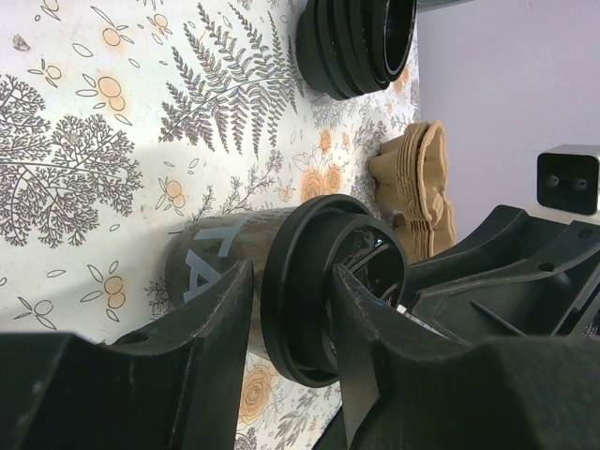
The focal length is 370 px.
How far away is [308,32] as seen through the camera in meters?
0.284

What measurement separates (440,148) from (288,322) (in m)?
0.379

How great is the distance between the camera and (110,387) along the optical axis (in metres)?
0.042

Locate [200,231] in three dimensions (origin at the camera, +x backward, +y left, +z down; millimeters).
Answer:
(-200, 50, 1)

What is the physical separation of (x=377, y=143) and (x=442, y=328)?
309mm

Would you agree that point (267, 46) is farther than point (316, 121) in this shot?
No

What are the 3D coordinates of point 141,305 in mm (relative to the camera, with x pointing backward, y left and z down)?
(-194, 80, 41)

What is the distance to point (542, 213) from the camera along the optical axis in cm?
26.1

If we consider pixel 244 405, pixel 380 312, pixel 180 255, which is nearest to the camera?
pixel 380 312

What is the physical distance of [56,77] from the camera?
0.512 feet

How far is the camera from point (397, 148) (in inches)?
16.32

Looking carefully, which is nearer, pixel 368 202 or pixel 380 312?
pixel 380 312

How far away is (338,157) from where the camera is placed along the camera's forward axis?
0.374m

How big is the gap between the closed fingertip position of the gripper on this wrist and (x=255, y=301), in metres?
0.018

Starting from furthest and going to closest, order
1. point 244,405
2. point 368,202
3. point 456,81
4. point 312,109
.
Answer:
1. point 456,81
2. point 368,202
3. point 312,109
4. point 244,405

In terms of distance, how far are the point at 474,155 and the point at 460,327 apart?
51.4 centimetres

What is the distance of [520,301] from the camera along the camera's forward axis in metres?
0.209

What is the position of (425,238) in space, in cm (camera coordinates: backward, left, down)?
(-44.5, -16.1, 1.2)

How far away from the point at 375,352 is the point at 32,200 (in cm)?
15.2

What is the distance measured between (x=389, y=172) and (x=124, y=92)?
306 mm

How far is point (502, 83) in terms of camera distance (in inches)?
22.71

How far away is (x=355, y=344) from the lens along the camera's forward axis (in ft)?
0.283

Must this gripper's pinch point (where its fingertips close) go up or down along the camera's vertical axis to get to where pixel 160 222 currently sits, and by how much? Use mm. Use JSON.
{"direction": "up", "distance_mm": 21}

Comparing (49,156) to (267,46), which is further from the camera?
(267,46)

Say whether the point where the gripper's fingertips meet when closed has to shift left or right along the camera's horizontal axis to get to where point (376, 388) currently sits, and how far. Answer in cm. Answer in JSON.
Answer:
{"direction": "right", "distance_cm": 1.7}

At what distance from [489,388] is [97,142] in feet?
0.605

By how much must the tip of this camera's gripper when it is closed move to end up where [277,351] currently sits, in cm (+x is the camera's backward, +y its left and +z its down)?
(0.8, 0.4, 2.9)
